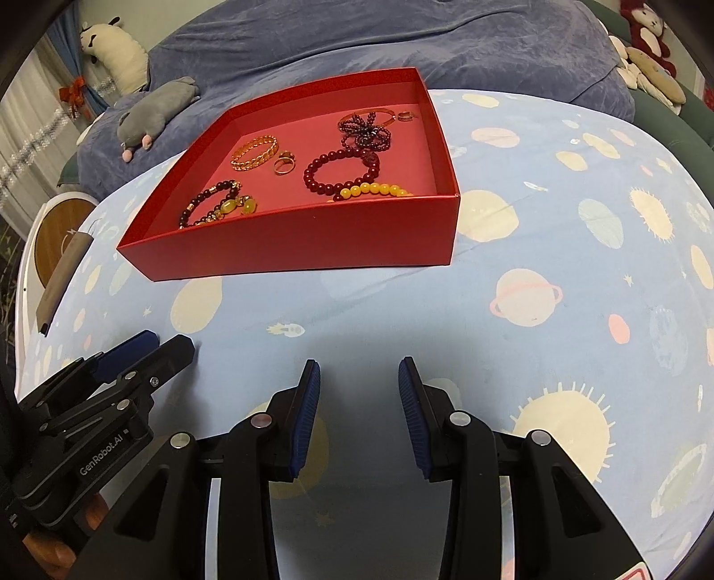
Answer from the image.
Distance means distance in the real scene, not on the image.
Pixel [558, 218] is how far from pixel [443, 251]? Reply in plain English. The distance of pixel [443, 251] from pixel [558, 218] is about 9.9 centimetres.
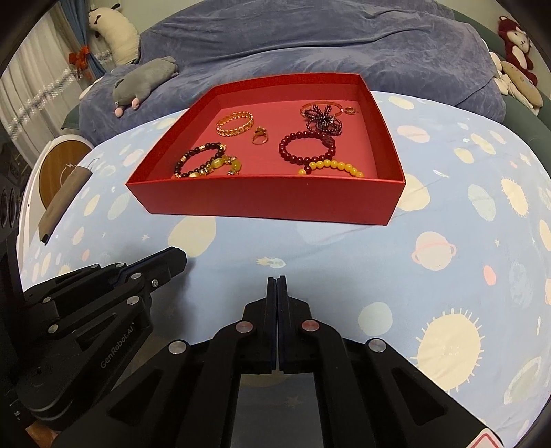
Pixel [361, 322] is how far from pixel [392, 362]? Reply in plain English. The distance of pixel [392, 362] from pixel [361, 322] is about 7.2 centimetres.
